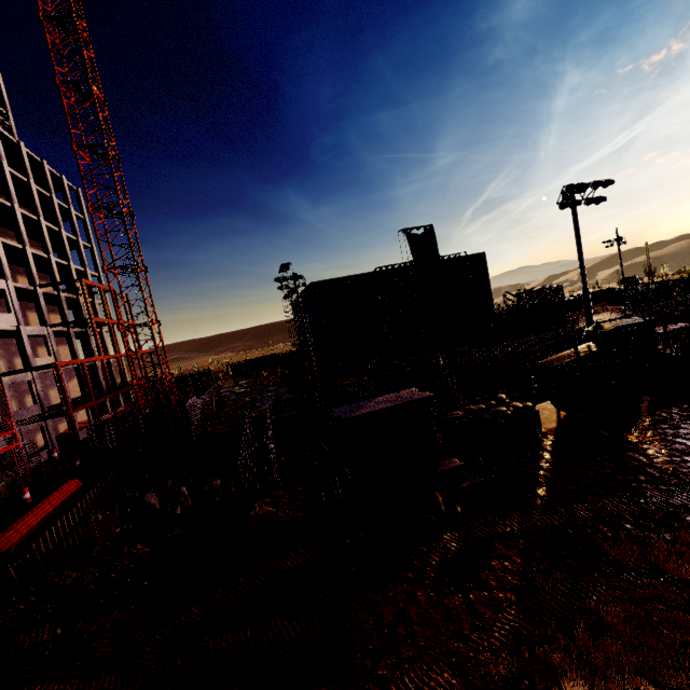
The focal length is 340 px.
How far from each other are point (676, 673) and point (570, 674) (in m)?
1.72

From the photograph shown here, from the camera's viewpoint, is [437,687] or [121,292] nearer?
[437,687]

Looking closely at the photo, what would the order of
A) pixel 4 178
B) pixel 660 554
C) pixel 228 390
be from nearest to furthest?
pixel 660 554
pixel 4 178
pixel 228 390

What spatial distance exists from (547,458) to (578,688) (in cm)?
871

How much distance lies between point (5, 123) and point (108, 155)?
23.1m

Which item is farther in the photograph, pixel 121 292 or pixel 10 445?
pixel 121 292

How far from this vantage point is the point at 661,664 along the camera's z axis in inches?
232

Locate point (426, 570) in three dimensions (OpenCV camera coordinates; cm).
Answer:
(213, 591, 903)

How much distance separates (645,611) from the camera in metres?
6.82

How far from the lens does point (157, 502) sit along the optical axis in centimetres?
2314

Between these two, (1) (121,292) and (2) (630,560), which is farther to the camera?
(1) (121,292)

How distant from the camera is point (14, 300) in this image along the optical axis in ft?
98.4

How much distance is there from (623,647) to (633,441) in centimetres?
945

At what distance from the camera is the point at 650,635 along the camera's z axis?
6.38 meters

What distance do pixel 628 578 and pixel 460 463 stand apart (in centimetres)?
560

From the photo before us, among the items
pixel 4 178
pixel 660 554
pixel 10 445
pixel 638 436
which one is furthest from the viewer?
pixel 4 178

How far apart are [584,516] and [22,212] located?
49.7 m

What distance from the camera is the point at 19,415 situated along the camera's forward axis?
27.9 metres

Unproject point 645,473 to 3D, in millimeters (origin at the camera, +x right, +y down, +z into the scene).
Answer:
(9764, 4190, 11219)

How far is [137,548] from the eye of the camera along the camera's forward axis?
42.5ft

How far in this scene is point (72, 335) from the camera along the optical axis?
38000mm

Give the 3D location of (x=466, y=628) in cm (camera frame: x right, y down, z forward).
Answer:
(256, 597, 728)

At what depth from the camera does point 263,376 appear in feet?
186
